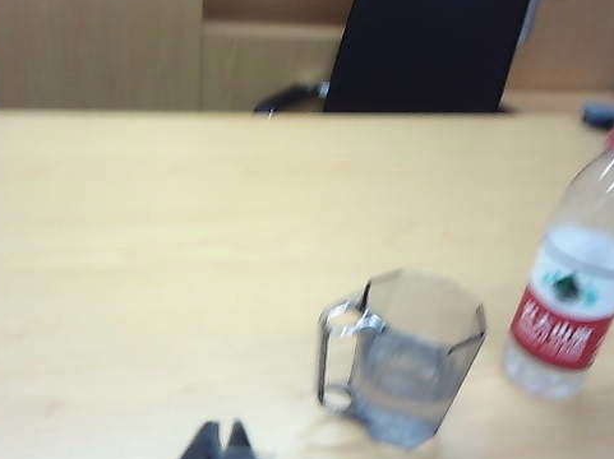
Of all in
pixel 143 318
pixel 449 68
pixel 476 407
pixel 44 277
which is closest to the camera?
pixel 476 407

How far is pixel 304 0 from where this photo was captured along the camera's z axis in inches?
74.62

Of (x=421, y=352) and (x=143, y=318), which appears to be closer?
(x=421, y=352)

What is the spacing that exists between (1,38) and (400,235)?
3.716 ft

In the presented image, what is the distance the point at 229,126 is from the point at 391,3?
0.751 meters

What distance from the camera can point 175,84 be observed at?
1487 mm

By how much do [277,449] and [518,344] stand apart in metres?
0.210

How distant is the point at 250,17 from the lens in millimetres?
1729

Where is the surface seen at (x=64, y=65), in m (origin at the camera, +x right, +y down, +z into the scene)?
(-0.591, -0.400, 1.382)

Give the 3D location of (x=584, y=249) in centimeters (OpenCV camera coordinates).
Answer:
(19.1, 1.3, 41.2)

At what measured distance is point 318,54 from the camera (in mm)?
1567

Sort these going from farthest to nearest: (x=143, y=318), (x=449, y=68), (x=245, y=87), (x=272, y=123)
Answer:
(x=245, y=87), (x=449, y=68), (x=272, y=123), (x=143, y=318)

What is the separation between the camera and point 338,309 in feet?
1.270

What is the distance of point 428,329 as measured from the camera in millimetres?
419

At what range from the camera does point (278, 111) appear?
1.492 metres

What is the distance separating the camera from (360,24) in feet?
4.893

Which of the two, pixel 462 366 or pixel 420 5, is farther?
pixel 420 5

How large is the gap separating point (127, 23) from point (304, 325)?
44.51 inches

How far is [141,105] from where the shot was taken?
1486 millimetres

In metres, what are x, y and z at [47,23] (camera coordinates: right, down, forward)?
(-0.607, -0.483, 1.325)

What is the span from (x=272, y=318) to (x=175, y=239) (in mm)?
158

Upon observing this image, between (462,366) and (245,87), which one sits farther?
(245,87)

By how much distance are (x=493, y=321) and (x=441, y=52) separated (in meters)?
1.013
